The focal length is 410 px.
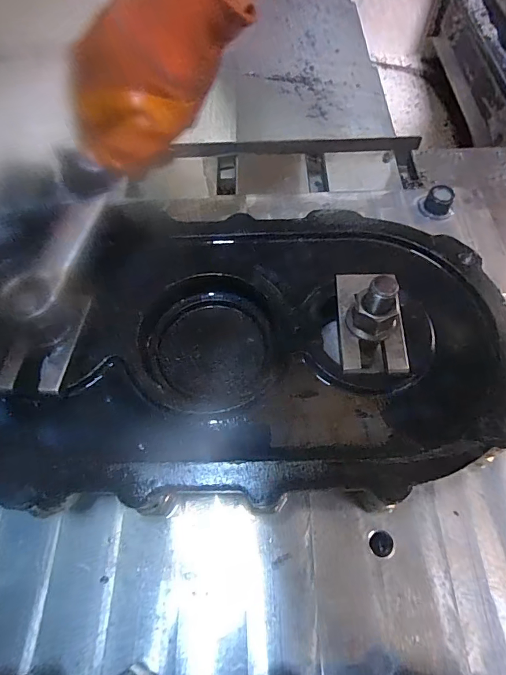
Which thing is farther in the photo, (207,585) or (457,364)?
(457,364)

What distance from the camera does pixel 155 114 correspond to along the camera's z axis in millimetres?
244

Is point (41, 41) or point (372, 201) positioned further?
point (41, 41)

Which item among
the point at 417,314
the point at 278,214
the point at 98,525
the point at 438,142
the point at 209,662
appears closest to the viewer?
the point at 209,662

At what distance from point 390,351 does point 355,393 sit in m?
0.03

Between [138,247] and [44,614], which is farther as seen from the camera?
[138,247]

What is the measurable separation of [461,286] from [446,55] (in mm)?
1085

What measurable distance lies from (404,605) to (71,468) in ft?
0.68

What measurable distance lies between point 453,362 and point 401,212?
0.583 ft

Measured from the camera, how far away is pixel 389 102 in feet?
3.88

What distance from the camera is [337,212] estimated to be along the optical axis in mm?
323

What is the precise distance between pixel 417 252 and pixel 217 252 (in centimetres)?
15.0

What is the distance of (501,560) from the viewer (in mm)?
244

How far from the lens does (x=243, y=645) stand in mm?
228

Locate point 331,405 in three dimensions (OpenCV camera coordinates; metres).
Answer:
(0.049, 0.043, 0.256)

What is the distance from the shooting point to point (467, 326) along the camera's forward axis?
0.28m

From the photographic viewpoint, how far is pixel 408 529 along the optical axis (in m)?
0.25

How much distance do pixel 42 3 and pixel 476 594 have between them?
65.52 inches

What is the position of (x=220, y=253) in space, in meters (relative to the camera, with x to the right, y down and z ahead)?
(-0.024, -0.063, 0.313)

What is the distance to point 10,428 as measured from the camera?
9.84 inches

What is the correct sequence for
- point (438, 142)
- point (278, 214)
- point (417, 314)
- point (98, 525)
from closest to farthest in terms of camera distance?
1. point (98, 525)
2. point (417, 314)
3. point (278, 214)
4. point (438, 142)

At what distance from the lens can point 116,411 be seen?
0.844ft

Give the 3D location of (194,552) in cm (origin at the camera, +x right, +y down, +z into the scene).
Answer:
(-3.6, 13.2, 25.2)
